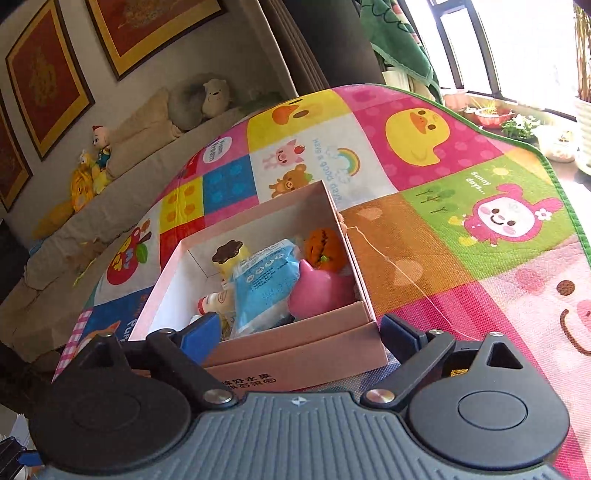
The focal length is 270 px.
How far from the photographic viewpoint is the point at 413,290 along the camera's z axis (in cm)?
21.4

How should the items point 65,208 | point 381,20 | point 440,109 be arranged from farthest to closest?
1. point 65,208
2. point 381,20
3. point 440,109

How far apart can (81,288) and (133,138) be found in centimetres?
76.7

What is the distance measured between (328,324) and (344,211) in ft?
0.843

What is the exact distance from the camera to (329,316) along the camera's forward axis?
0.431 feet

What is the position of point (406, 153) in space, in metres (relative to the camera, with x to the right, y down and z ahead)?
(0.170, -0.153, 0.394)

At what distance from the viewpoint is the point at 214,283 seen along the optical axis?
306 millimetres

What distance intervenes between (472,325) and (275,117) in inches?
19.78

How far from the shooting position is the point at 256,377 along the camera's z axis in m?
0.151

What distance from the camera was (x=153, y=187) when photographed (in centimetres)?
117.4

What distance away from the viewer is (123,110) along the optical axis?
115.7 cm

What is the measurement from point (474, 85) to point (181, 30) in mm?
2684

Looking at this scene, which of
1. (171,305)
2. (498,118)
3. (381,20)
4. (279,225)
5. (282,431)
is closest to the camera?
(282,431)

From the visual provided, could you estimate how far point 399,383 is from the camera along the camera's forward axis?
6.1cm

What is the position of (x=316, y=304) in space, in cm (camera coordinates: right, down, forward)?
(1.1, 3.4, 17.2)

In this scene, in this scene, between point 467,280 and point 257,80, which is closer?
point 467,280

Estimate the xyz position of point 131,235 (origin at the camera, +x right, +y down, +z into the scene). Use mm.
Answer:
(-351, -30, 502)

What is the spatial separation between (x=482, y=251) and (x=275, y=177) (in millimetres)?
326

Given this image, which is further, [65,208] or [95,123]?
[65,208]

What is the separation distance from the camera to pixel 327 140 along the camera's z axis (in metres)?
0.433

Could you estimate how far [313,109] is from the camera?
476 millimetres

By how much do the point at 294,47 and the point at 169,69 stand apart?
2.783ft

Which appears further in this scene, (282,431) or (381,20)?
(381,20)
